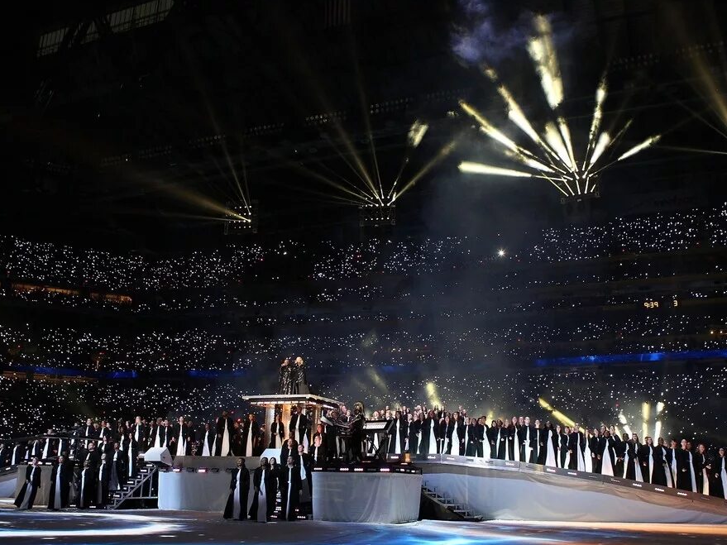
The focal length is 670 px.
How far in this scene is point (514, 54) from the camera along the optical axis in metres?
13.5

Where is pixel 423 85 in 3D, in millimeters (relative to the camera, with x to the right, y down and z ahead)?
(1358, -4200, 15127)

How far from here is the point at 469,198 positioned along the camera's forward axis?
79.7 feet

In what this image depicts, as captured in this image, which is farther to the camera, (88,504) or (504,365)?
(504,365)

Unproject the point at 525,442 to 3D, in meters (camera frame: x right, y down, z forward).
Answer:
(3.80, 3.98, 15.76)

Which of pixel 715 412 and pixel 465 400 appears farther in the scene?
pixel 465 400

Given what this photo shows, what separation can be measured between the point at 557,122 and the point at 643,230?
8297 mm

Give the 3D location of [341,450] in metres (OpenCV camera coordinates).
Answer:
(-0.40, 3.36, 12.73)

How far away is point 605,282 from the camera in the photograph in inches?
910

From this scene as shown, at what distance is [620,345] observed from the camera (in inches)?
871

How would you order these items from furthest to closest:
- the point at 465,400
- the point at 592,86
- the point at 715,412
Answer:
the point at 465,400
the point at 715,412
the point at 592,86

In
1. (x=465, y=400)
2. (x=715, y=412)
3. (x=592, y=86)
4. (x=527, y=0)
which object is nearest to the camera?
(x=527, y=0)

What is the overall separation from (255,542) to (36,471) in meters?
7.44

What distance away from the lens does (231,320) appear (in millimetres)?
28433

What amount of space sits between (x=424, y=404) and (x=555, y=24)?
15283 millimetres

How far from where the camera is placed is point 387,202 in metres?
21.2

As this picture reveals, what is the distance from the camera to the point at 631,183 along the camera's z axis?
2243cm

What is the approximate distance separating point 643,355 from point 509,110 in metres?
10.9

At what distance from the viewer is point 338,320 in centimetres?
2697

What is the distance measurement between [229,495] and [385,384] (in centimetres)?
1545

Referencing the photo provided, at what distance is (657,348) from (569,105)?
398 inches

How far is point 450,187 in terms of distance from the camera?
23501 millimetres

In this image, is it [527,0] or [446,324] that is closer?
[527,0]
